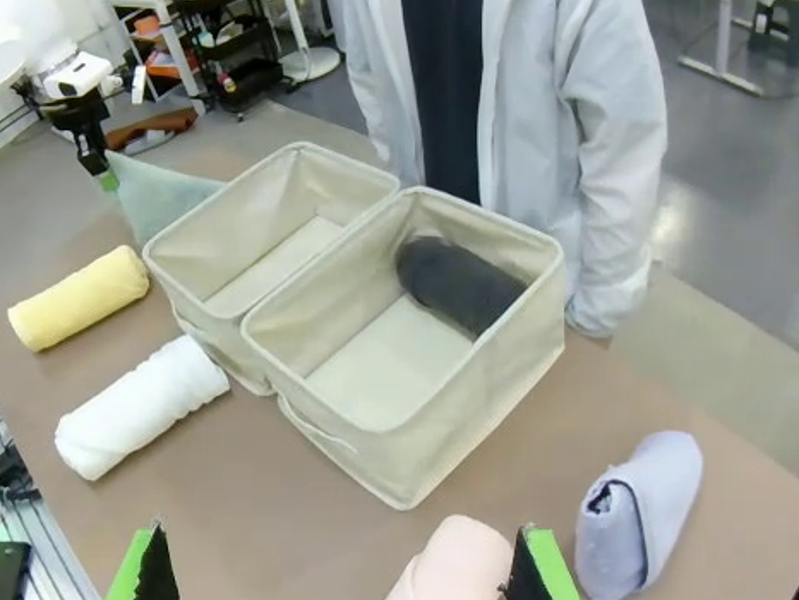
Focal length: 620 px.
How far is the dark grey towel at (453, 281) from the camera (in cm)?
73.5
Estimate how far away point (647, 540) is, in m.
0.413
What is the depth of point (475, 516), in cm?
58.7
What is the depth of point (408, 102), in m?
0.710
